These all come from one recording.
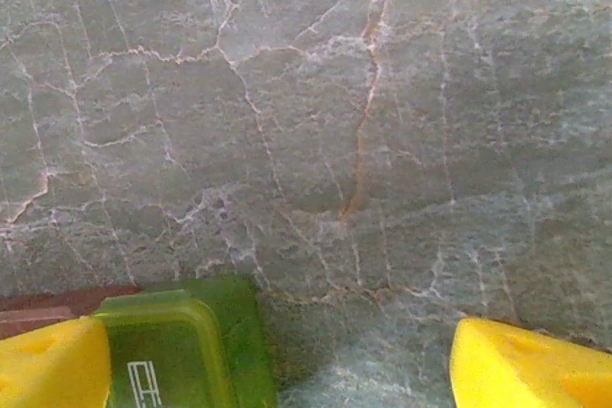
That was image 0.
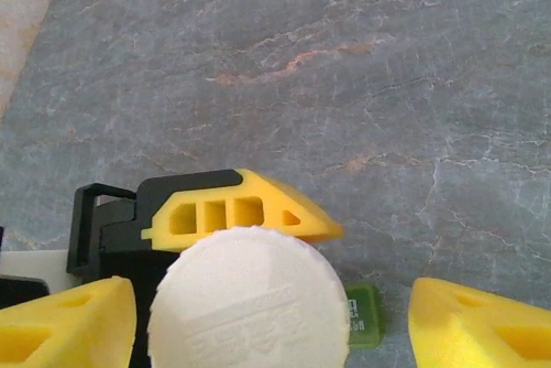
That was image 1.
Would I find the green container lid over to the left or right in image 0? Left
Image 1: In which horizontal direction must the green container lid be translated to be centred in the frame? Left
